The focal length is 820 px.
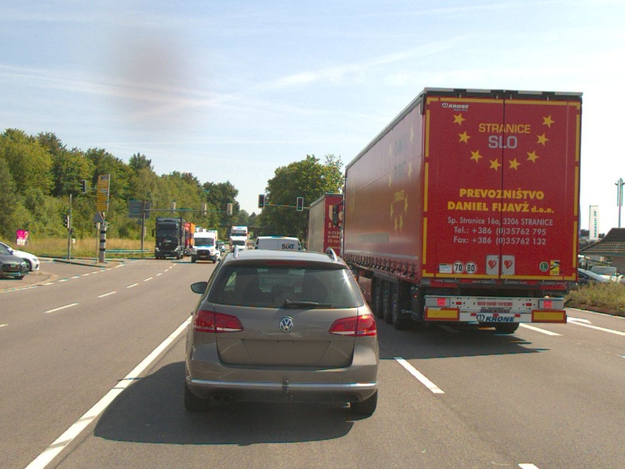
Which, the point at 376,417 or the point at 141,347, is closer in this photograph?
the point at 376,417

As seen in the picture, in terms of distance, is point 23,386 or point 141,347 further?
point 141,347

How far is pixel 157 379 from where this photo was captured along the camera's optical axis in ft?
30.1

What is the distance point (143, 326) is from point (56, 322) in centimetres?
205

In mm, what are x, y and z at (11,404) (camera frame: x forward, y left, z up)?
(7809, 2889, -1555)

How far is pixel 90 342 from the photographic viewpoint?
13.1 m

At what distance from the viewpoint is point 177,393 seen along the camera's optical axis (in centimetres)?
839

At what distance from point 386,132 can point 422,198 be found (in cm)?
457

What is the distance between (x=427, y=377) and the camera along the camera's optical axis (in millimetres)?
9871

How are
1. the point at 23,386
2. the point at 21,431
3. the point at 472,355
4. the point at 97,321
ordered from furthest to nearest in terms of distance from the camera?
the point at 97,321, the point at 472,355, the point at 23,386, the point at 21,431

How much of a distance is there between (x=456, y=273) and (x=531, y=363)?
2170mm

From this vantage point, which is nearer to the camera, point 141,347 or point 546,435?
point 546,435

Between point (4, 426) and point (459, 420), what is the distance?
397cm

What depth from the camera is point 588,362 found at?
11.6m

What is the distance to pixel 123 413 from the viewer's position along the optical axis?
7274mm

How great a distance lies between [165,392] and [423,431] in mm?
2910

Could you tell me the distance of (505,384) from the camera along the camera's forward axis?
952cm

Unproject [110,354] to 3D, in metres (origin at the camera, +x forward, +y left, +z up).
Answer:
(11.34, 2.81, -1.59)

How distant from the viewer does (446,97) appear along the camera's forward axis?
42.6 ft

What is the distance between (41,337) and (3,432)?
724 cm

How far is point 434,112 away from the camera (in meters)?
13.1

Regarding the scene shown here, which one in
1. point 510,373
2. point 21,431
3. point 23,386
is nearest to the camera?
point 21,431

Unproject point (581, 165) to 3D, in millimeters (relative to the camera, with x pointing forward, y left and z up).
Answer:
(13215, -4304, 1055)
